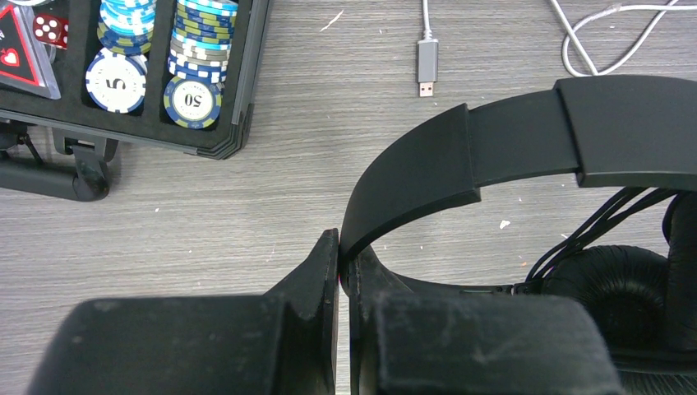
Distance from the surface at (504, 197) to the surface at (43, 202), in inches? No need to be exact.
~16 in

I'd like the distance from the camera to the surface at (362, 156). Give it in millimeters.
~317 mm

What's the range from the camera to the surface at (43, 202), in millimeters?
~298 mm

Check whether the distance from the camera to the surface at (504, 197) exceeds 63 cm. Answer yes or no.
no

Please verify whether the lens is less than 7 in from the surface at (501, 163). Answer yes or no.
yes

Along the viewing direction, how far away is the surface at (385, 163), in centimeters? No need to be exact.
~10 cm

